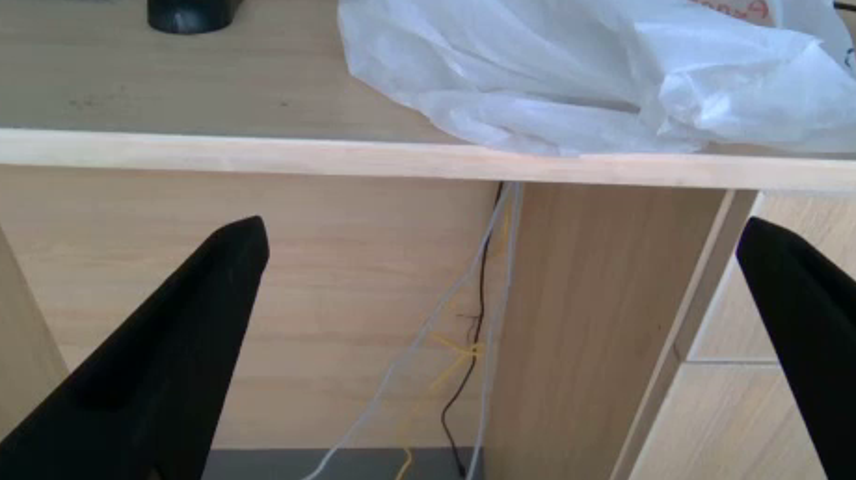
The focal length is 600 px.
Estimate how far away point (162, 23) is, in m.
0.381
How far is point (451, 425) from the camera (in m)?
1.159
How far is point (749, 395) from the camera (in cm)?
43.2
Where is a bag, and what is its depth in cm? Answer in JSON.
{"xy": [594, 17], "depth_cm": 22.9}
